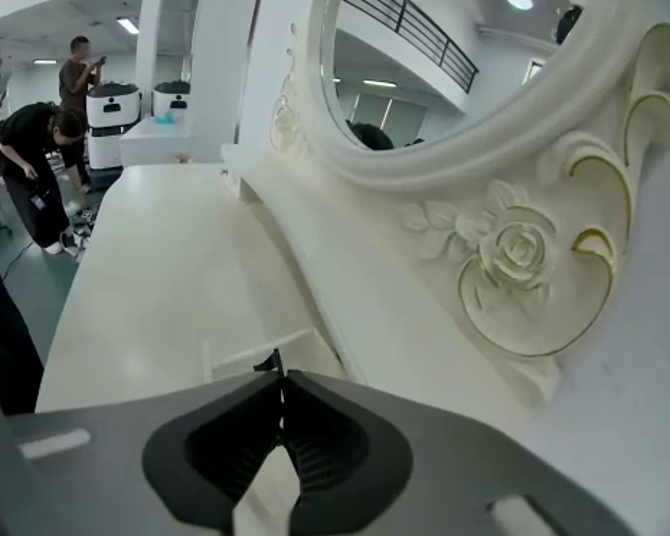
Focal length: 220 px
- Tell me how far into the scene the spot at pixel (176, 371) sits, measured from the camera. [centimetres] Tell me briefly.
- The distance from the camera to the spot at pixel (176, 371) is 16.6 cm.
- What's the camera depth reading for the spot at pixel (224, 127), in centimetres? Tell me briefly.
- The distance between the lens and the spot at pixel (224, 127) is 91.9 cm.
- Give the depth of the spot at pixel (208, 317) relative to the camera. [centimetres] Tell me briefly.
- The range from the camera to the spot at pixel (208, 317) is 22.5 cm.
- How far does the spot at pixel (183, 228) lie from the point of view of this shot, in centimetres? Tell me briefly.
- The spot at pixel (183, 228) sits 32.9 cm from the camera.
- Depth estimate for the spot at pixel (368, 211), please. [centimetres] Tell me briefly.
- The spot at pixel (368, 211) has a depth from the camera of 30.0 cm.
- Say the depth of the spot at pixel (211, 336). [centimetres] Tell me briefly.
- From where the picture was taken, the spot at pixel (211, 336) is about 21.0 cm away.
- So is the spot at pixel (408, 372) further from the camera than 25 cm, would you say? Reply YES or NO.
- NO
